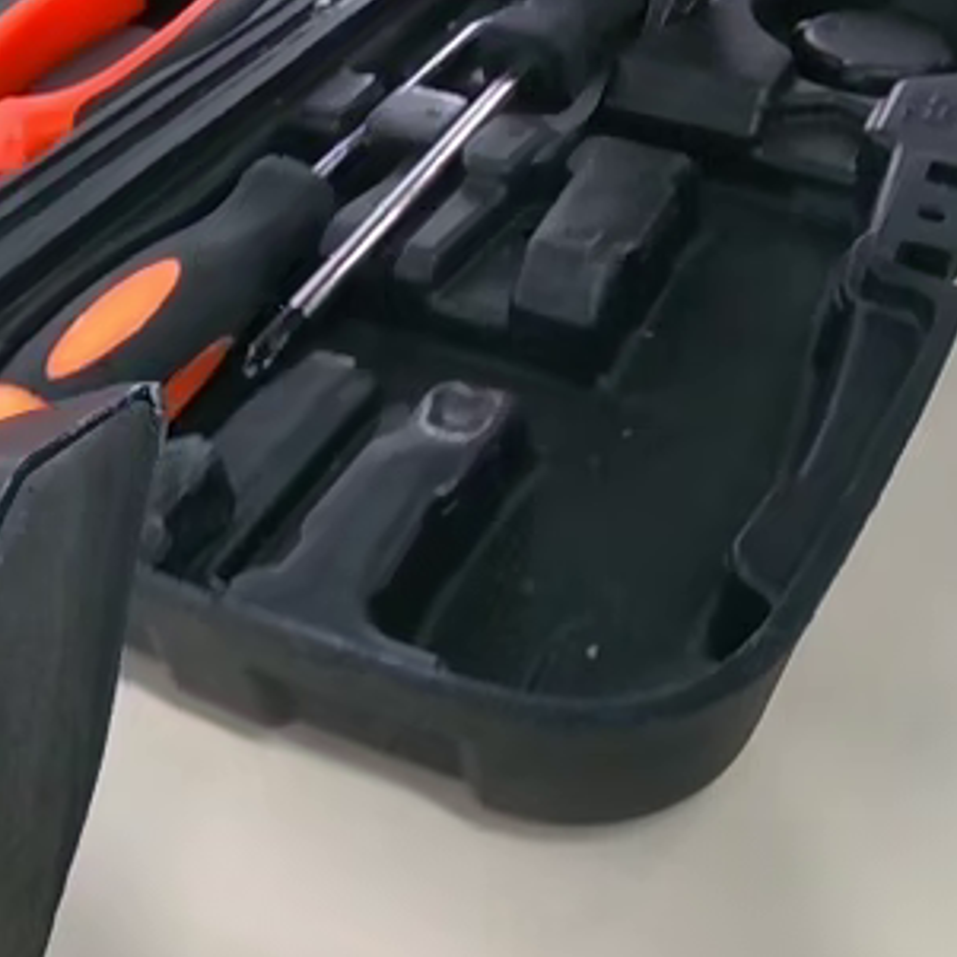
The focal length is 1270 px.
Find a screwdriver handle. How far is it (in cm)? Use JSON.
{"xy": [163, 319], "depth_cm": 19.8}
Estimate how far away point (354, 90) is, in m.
0.258
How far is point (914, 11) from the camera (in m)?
0.297
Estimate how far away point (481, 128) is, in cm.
24.6
